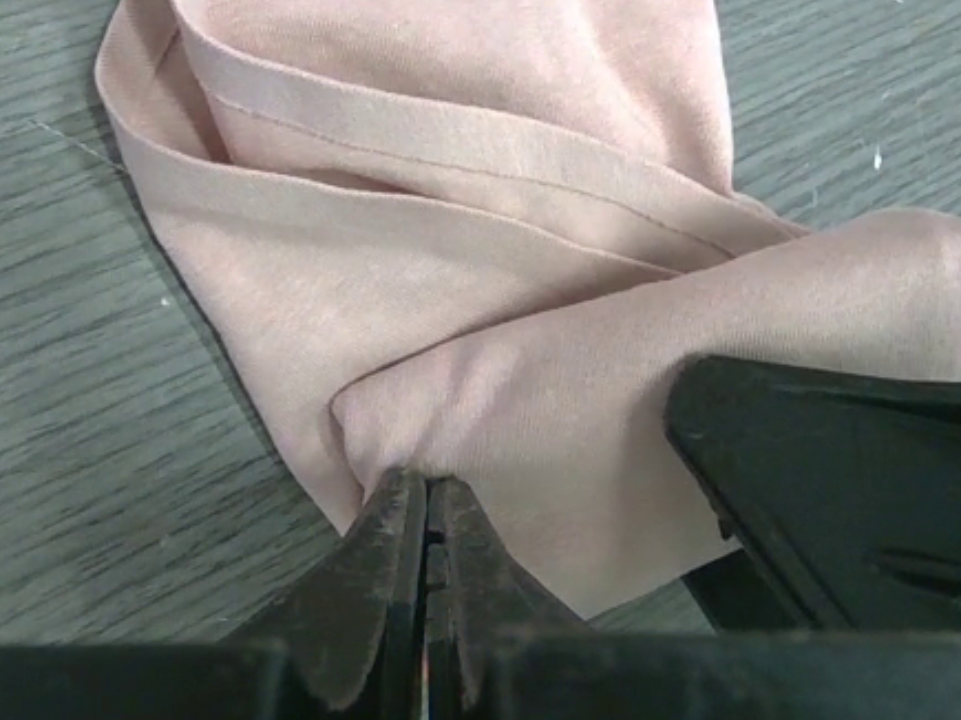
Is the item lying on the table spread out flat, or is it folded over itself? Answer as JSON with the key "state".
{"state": "folded over itself"}
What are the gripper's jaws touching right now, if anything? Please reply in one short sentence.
The gripper's jaws are touching a piece of soft pink fabric.
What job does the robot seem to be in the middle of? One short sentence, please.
It seems to be handling or folding a piece of cloth on a table.
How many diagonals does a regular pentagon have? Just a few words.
Five diagonals
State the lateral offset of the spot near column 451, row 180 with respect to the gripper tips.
Right: 0.5 cm.
